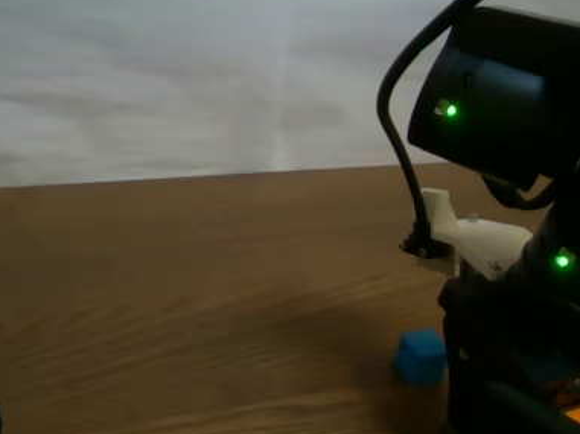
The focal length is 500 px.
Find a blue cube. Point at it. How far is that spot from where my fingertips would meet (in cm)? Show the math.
Where the fingertips would meet: pixel (230, 412), depth ≈ 9.6 cm
Blue cube: pixel (420, 352), depth ≈ 34.5 cm
Forward = object depth - fingertip depth = 34.5 - 9.6 = 24.9 cm
Right of the fingertips ≈ 13.4 cm
Down from the fingertips ≈ 5.0 cm
Straight-line distance = sqrt(forward^2 + right^2 + down^2) = sqrt(24.9^2 + 13.4^2 + 5.0^2) = 28.7 cm
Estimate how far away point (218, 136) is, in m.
0.648
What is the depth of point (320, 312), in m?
0.419
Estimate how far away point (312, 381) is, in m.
0.350
